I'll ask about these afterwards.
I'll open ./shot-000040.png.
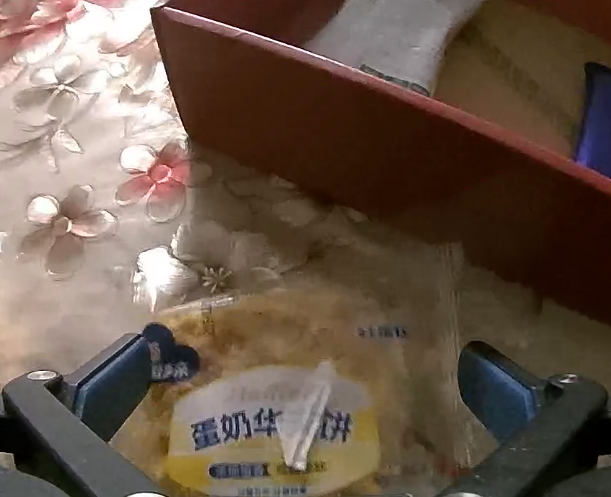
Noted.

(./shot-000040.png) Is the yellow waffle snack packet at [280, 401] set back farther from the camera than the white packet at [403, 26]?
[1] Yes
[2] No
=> [2]
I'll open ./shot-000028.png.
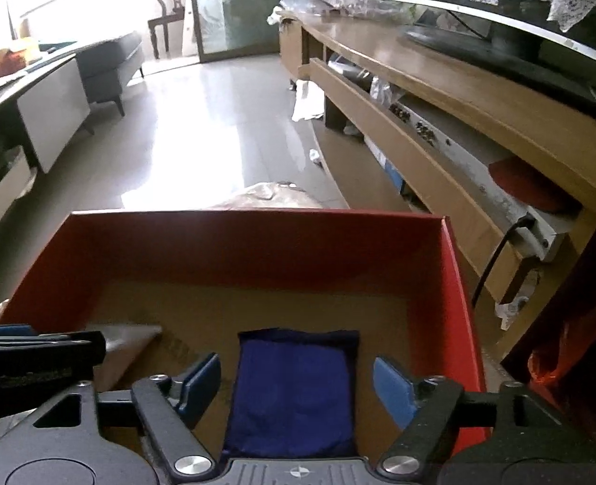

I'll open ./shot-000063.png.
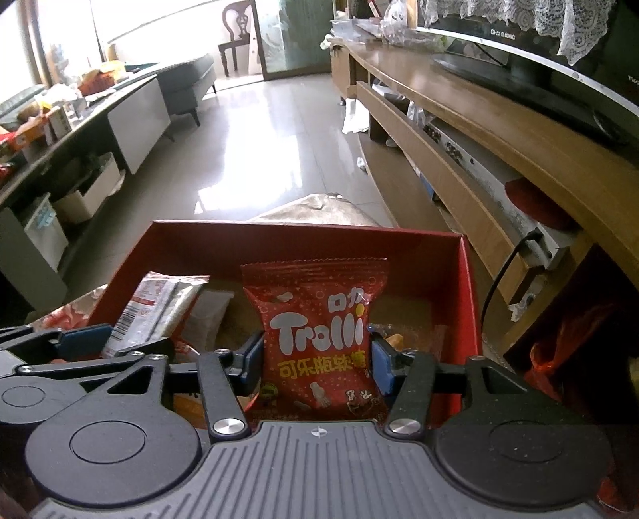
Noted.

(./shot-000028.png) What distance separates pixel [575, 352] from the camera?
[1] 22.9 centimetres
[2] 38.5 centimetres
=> [1]
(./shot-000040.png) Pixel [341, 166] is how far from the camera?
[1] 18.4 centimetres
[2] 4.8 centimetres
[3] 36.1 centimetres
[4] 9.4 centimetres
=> [1]
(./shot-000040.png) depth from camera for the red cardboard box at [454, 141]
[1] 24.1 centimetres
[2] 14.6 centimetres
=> [2]
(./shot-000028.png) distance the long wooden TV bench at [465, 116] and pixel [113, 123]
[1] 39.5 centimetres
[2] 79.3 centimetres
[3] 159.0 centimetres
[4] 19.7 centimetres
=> [3]
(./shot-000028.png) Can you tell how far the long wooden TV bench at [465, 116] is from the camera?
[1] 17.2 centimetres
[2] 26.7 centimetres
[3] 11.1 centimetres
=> [2]
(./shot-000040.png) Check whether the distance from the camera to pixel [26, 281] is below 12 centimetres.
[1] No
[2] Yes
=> [1]
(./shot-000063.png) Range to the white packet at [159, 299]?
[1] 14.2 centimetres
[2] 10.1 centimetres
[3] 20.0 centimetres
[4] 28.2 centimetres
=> [3]
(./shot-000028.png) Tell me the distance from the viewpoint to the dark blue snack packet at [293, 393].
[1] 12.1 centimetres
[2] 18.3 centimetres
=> [2]
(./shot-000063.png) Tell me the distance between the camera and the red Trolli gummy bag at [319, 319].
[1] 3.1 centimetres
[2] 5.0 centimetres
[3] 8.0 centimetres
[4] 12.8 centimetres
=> [4]
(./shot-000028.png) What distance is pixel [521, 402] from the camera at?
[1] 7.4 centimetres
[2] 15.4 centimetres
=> [1]
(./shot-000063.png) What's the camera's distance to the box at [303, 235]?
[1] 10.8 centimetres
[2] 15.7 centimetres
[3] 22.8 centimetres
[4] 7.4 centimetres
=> [3]
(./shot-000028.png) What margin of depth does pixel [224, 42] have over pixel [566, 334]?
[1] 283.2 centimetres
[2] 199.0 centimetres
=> [2]
